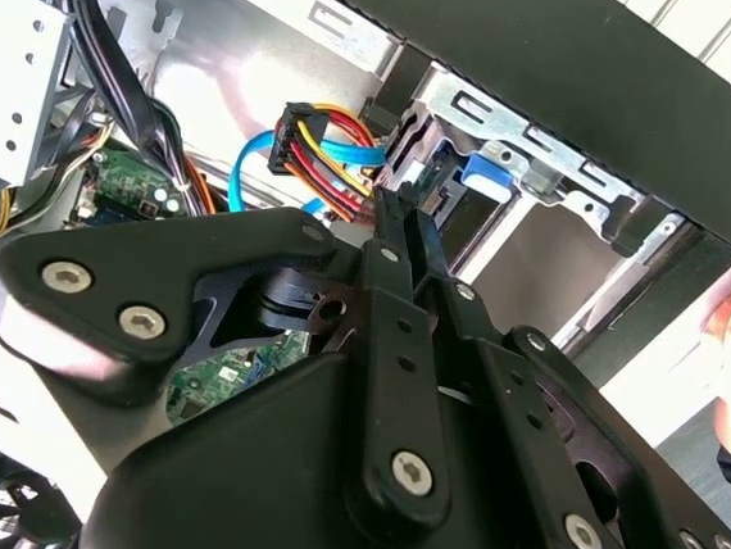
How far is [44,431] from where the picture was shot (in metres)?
0.07

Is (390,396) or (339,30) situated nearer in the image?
(390,396)

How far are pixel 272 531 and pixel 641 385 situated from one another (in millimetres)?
444

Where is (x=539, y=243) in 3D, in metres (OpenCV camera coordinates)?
(0.093, -0.017, 0.271)

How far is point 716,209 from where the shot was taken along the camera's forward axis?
0.519 feet

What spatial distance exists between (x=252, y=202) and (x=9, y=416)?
275 millimetres

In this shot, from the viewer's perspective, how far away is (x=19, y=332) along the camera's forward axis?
6.6cm

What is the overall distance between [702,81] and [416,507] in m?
0.14

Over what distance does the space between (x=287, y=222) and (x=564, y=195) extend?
0.11 meters

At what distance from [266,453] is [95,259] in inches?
1.53

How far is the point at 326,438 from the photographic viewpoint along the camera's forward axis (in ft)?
0.24

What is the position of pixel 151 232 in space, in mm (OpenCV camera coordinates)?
(-37, -7, 87)

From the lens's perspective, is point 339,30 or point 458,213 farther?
point 458,213

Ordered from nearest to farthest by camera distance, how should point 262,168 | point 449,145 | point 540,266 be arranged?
1. point 449,145
2. point 540,266
3. point 262,168

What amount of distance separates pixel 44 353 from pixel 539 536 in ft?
0.23

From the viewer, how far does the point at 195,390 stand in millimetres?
411

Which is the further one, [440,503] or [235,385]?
[235,385]

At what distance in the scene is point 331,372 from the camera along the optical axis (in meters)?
0.09

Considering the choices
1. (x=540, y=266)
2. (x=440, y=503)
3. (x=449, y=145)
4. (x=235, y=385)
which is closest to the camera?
(x=440, y=503)

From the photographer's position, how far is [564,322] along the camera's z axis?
0.20 metres

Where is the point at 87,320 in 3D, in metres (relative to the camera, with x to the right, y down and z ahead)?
(-0.037, 0.006, 0.066)

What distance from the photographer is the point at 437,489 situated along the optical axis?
2.55 inches

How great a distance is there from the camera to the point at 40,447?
7.1 cm
